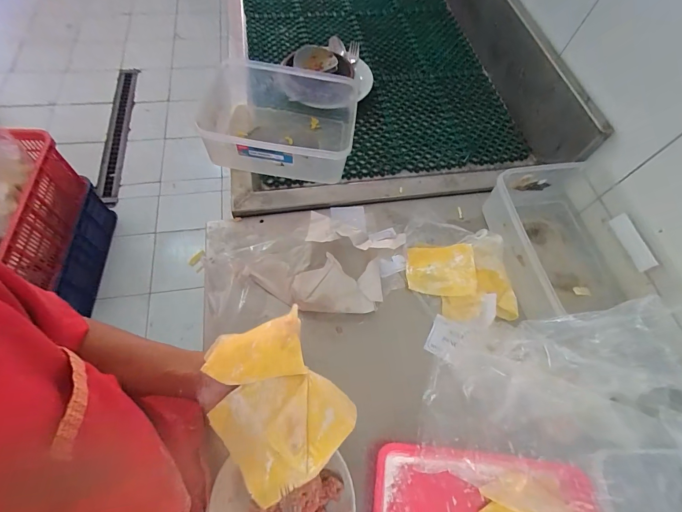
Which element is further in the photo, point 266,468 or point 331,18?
point 331,18

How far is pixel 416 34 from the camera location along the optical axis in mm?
950

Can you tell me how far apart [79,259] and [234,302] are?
1.155 m

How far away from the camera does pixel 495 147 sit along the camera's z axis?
2.482 feet

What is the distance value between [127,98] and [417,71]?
1893 millimetres

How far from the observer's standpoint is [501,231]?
1.925ft

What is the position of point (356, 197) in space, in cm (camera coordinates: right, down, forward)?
(3.2, -11.8, 66.1)

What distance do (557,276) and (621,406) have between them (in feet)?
0.747

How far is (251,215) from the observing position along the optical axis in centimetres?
63.5

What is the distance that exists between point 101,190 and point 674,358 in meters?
2.064

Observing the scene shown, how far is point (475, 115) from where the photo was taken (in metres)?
0.795

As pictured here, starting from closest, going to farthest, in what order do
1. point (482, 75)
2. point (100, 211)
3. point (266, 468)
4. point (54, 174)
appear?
1. point (266, 468)
2. point (482, 75)
3. point (54, 174)
4. point (100, 211)

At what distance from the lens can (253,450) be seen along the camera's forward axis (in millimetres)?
347

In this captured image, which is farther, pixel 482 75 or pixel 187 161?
pixel 187 161

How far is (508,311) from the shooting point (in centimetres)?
57.3

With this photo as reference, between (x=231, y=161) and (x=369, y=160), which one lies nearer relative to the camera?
(x=231, y=161)

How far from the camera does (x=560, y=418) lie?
18.69 inches

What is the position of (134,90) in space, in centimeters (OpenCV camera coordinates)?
(-127.2, -101.7, 200.1)

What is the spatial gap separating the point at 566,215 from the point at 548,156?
131 mm

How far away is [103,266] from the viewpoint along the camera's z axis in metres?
1.441

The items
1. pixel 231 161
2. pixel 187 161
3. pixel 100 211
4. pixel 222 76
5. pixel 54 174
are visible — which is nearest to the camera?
pixel 231 161

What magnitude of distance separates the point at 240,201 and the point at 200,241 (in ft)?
3.334

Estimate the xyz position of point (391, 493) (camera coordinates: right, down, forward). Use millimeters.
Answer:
(68, 321, 454)
